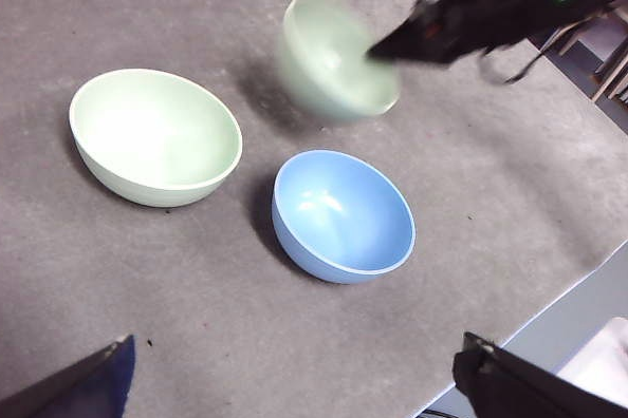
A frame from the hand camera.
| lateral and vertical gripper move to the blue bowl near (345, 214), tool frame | right by 4.7 cm, then down by 6.1 cm |
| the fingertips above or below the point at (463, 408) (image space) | above |
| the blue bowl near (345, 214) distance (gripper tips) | 36.4 cm |
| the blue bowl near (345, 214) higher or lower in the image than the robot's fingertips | higher |
